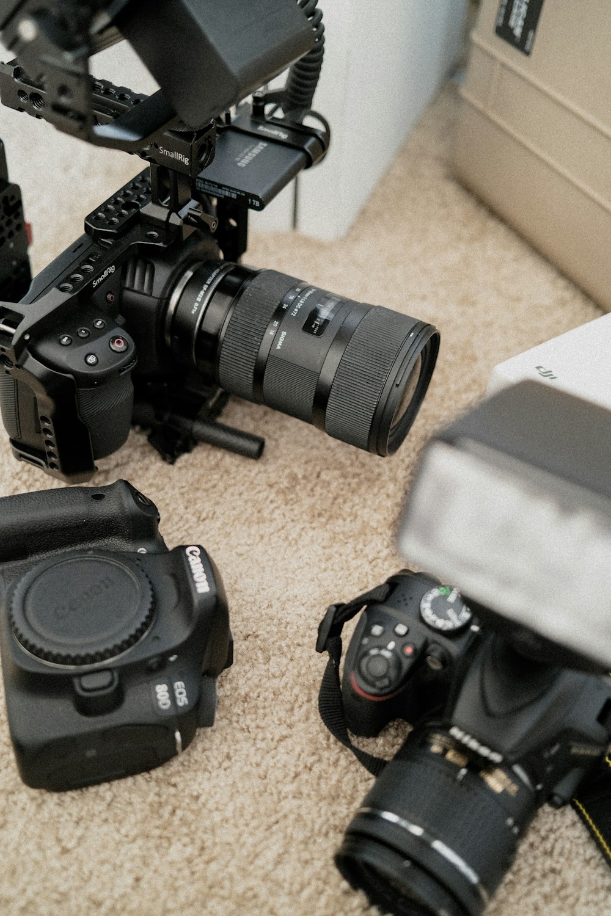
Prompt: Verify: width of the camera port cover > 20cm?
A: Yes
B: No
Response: B

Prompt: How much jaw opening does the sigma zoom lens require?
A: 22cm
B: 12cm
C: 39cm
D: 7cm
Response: D

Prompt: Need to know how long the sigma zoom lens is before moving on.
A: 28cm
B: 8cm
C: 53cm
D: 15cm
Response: D

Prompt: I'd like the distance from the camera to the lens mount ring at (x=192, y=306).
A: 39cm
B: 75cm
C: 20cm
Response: B

